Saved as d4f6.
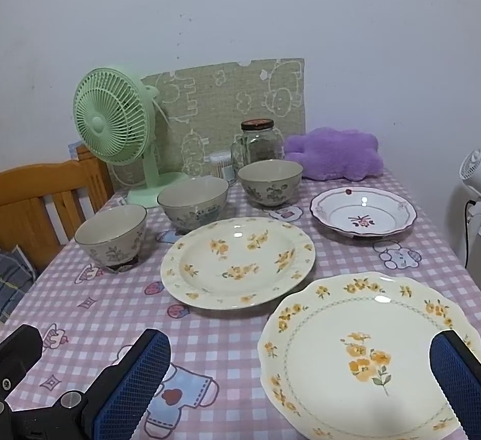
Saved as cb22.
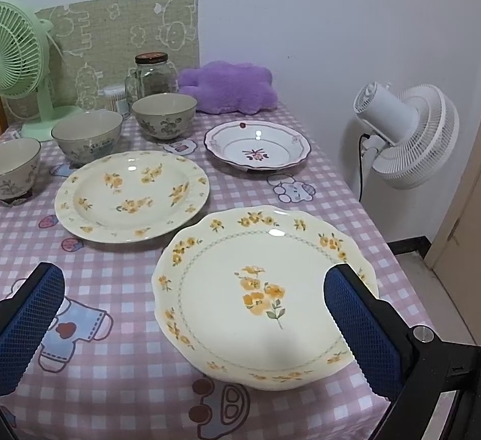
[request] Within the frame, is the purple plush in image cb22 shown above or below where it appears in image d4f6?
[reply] Above.
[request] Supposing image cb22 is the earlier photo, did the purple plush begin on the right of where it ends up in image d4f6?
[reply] No.
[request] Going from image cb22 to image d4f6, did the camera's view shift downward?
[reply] No.
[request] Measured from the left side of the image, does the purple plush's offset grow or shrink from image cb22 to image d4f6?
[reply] Grow.
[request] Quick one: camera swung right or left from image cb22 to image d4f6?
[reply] Left.
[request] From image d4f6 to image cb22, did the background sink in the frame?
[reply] No.
